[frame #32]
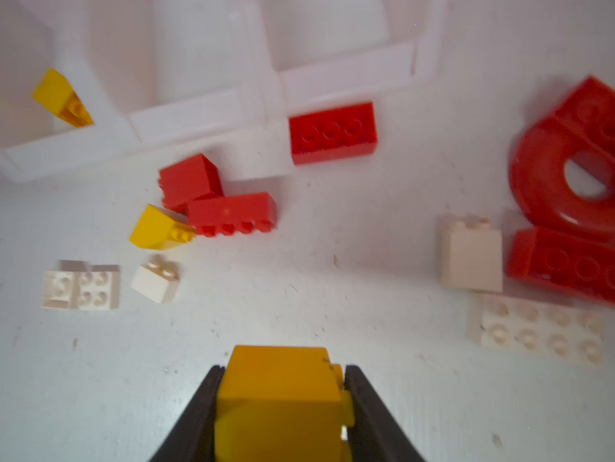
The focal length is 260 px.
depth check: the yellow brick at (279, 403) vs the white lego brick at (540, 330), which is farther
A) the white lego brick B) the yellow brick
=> A
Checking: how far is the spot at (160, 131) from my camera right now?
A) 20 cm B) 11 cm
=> A
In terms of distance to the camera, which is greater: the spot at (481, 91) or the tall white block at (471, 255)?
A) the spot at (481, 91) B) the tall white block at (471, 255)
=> A
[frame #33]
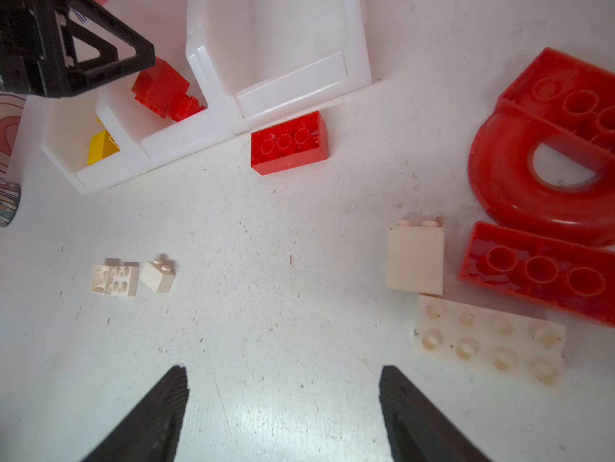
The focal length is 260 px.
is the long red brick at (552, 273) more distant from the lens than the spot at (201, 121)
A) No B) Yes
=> A
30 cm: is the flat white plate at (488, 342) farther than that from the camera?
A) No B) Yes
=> A
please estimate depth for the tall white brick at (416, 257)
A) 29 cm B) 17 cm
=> B
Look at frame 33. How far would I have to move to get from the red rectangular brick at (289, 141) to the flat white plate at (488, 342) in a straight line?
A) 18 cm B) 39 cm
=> A
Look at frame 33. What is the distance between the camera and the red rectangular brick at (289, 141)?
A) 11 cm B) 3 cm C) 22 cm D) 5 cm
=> C
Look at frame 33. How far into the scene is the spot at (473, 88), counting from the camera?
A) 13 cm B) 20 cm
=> B
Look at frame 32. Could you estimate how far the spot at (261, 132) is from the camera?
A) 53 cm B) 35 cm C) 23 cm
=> C
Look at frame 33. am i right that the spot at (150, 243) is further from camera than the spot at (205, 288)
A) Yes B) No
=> A
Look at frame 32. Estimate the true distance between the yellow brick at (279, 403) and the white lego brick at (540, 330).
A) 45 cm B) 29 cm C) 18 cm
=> C
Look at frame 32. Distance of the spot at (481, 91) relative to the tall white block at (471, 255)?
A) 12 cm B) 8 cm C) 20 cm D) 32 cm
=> A
